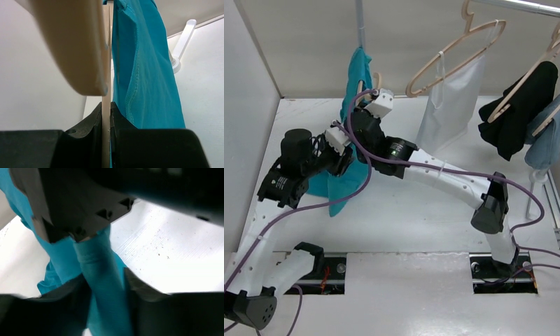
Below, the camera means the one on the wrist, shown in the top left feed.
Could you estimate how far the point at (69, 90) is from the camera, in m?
approximately 0.633 metres
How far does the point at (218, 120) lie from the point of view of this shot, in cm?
approximately 35.4 centimetres
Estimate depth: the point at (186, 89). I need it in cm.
approximately 43.0 centimetres
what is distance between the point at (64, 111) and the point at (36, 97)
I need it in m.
approximately 0.137 metres
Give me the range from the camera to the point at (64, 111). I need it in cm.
approximately 59.5 centimetres
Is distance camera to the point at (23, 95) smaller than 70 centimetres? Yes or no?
yes
